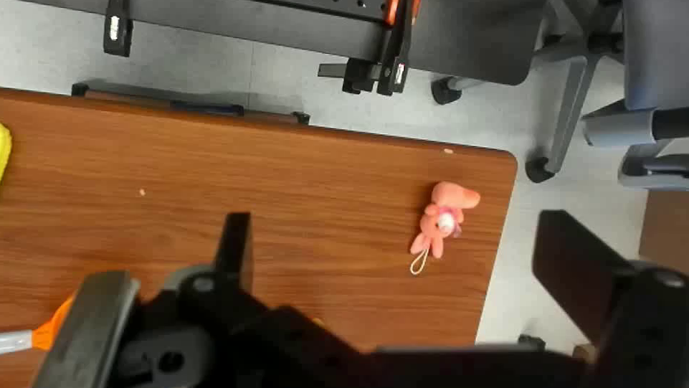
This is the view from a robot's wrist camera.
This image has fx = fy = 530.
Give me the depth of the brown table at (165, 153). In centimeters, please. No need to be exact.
Depth: 48 centimeters.
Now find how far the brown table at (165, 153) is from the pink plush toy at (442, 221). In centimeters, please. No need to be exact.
Just about 30 centimeters.
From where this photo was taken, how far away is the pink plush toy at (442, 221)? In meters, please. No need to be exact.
0.58 meters, roughly.
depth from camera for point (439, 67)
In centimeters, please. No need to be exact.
Depth: 56 centimeters.
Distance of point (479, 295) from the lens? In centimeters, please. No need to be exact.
Roughly 65 centimeters.
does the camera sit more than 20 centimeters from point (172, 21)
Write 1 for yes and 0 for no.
1
